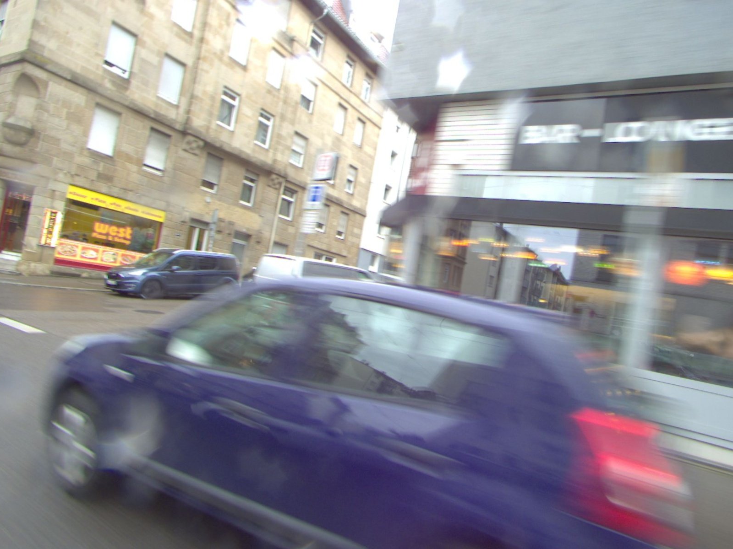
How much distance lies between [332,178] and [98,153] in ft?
44.3

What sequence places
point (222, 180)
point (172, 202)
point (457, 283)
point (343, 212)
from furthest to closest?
point (343, 212) > point (222, 180) > point (172, 202) > point (457, 283)

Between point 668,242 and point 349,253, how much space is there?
2772 centimetres

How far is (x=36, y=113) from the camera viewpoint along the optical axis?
1688cm

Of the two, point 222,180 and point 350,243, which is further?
point 350,243

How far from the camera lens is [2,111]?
16.9 m

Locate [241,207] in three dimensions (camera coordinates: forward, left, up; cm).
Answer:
(2450, 657, 341)

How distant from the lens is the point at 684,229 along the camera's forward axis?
4.91 metres

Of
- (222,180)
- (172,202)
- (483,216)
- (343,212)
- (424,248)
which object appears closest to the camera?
(483,216)

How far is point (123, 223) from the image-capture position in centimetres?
2447

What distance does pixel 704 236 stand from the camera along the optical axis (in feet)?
16.2

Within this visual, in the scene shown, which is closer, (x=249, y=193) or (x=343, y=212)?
(x=249, y=193)

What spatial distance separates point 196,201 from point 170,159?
86.0 inches

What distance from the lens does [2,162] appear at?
1682 centimetres

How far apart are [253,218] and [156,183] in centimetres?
554

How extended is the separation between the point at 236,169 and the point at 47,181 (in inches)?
335

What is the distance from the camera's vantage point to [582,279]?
26349mm

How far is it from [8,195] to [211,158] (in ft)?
26.8

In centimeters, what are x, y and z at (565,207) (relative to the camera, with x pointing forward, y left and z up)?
(565, -254, 83)

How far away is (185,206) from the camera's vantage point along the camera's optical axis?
21806 millimetres

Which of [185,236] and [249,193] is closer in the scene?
[185,236]

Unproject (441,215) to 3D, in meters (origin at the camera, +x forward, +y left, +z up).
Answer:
(6.79, -1.14, 0.85)

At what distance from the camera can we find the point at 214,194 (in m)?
23.3
